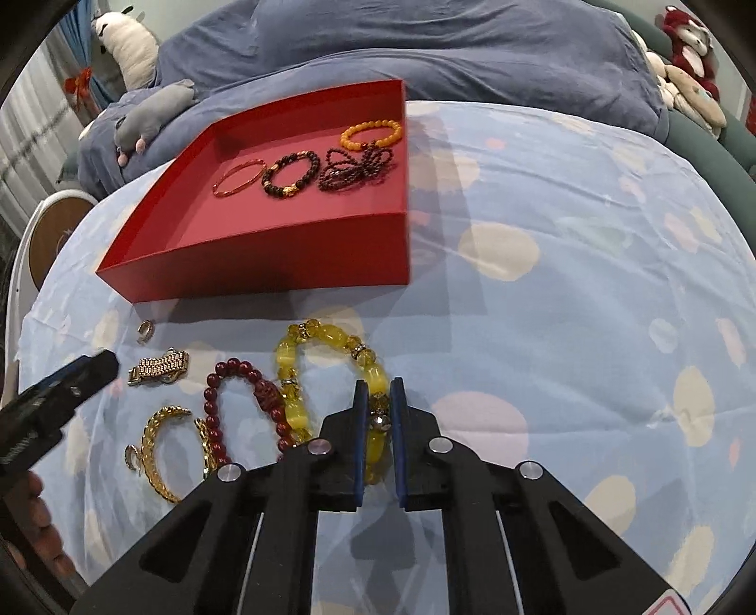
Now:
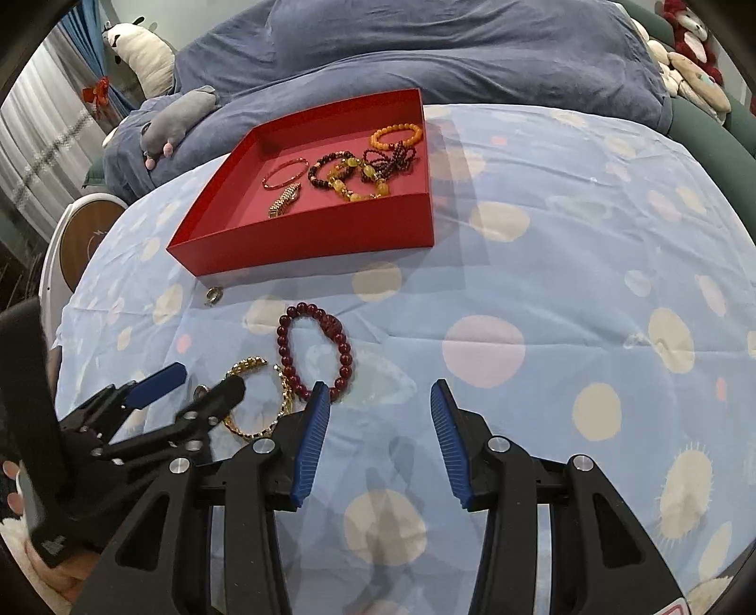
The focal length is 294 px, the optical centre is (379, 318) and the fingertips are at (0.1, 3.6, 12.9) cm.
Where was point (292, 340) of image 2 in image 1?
[223, 408]
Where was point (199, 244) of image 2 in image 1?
[132, 268]
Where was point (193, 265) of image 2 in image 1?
[128, 290]
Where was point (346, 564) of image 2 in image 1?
out of view
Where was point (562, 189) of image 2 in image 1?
[573, 208]
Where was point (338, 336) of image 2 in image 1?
[275, 412]
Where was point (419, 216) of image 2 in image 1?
[391, 247]
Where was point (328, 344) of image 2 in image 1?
[265, 420]
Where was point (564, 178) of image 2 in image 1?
[573, 194]
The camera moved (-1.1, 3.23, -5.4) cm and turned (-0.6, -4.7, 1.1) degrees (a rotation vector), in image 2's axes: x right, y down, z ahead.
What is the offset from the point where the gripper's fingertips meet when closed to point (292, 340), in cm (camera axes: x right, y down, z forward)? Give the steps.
Same point in image 1: (223, 408)
Lens distortion: too large to triangulate
Depth ≈ 19.5 cm
Right of the camera ≈ -6.0 cm
Down from the camera ≈ 1.6 cm
From the fingertips = (right, down, depth) - fingertips = (-6.0, 1.6, 19.5) - (0.1, 3.6, 12.9) = (-6.1, -2.0, 6.6) cm
Is that point where the fingertips would close? no
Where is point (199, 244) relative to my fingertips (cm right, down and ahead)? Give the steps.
Same point in image 1: (132, 268)
Lens distortion: too large to triangulate
Depth ≈ 21.5 cm
Right of the camera ≈ -15.7 cm
Down from the camera ≈ -6.4 cm
From the fingertips = (right, down, depth) - fingertips = (-15.7, -6.4, 21.5) - (0.1, 3.6, 12.9) = (-15.8, -10.0, 8.6) cm
Is that point where the fingertips would close? no
